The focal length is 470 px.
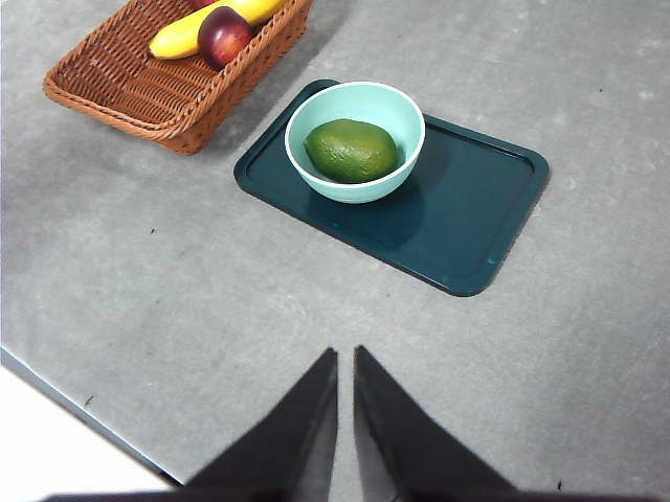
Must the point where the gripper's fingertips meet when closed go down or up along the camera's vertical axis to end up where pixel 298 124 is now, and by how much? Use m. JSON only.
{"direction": "up", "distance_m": 0.140}

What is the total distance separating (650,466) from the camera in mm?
306

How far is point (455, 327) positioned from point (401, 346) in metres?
0.045

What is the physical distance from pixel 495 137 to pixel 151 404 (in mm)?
384

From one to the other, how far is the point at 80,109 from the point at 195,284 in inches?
8.61

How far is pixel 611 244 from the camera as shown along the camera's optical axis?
0.388 m

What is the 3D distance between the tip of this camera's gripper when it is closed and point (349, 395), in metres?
0.242

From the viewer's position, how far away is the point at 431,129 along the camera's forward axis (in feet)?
1.550

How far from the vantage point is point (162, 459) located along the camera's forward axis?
34.5 cm

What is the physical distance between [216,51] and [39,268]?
0.280 metres

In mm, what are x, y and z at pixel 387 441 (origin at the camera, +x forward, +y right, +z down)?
(78, 7, 32)

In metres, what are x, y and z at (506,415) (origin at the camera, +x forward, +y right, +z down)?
(0.332, 0.114, 0.117)

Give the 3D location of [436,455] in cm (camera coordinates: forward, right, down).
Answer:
(7.4, 1.4, 3.2)

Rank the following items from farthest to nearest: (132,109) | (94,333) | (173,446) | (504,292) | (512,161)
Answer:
(132,109), (512,161), (94,333), (504,292), (173,446)

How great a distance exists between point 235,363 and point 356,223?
0.520 ft

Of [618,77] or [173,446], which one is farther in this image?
[618,77]

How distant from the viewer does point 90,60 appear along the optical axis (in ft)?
1.724

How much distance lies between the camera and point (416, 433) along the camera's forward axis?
0.080 meters

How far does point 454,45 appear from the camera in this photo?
53.1 cm

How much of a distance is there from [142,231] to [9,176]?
0.627ft

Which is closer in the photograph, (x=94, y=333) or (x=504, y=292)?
(x=504, y=292)

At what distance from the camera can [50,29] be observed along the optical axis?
64.6 centimetres

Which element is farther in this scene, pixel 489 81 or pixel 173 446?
pixel 489 81

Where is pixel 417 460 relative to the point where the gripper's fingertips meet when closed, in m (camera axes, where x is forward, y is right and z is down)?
(-0.051, 0.010, 0.003)

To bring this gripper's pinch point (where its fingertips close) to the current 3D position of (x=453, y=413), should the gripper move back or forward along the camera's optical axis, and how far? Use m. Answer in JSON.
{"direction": "forward", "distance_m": 0.214}

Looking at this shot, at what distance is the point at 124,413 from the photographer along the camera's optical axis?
36.5 centimetres

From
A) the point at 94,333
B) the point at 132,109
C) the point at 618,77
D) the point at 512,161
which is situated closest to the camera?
the point at 94,333
